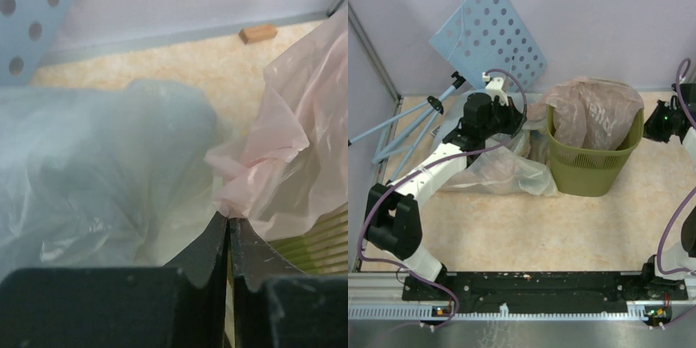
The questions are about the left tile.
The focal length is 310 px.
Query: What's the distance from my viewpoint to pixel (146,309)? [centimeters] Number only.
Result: 3.2
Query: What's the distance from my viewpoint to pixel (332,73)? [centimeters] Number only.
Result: 14.0
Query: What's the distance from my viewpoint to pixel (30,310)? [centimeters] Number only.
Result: 3.4
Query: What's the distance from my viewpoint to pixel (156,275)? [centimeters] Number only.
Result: 3.4
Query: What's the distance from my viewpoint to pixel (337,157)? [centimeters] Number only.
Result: 13.4
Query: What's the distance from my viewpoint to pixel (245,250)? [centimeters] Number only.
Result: 9.1
